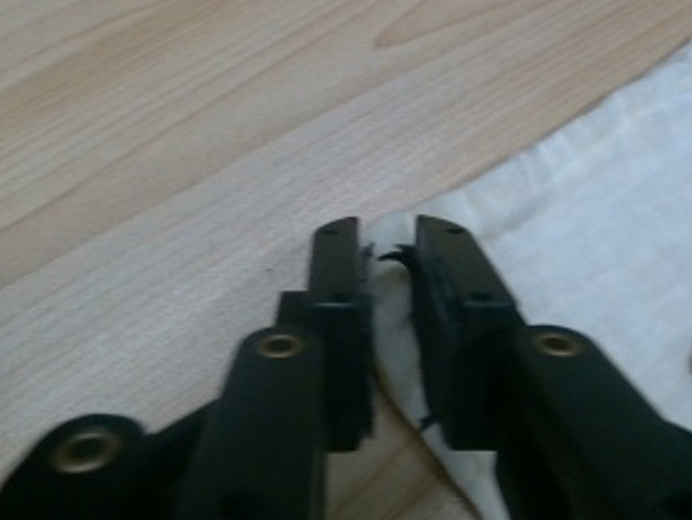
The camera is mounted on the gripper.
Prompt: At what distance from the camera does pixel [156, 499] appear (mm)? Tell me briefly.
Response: 60 millimetres or so.

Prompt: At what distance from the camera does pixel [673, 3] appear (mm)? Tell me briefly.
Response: 143 millimetres or so.

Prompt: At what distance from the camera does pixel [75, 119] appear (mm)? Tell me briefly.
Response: 127 millimetres or so.

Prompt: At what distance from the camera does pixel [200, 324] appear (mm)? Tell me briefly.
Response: 111 millimetres or so.

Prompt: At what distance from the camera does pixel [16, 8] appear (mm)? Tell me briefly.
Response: 138 millimetres or so.

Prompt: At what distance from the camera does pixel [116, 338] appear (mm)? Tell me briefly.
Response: 109 millimetres or so.

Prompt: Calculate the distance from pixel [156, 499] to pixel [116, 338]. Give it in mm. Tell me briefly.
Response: 56 millimetres or so.

